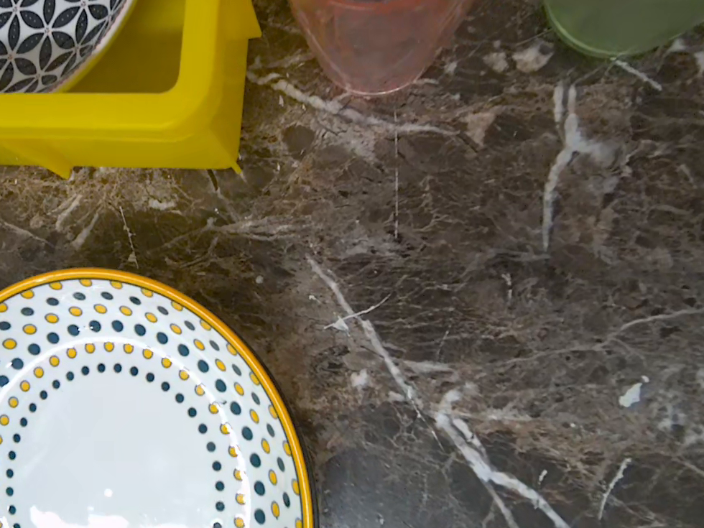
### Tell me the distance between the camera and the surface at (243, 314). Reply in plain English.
Around 9.7 inches.

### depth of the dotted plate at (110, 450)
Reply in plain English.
Close to 8.6 inches.

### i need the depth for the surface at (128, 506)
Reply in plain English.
The camera is 8.5 inches from the surface at (128, 506).

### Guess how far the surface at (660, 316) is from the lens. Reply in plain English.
The surface at (660, 316) sits about 9.7 inches away.

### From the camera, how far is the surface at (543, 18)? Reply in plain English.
Maybe 10.2 inches.

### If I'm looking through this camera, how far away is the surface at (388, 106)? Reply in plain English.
The camera is 10.1 inches from the surface at (388, 106).

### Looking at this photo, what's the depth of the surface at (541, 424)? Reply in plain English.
9.5 inches, roughly.

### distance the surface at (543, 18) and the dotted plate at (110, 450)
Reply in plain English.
Around 11.2 inches.

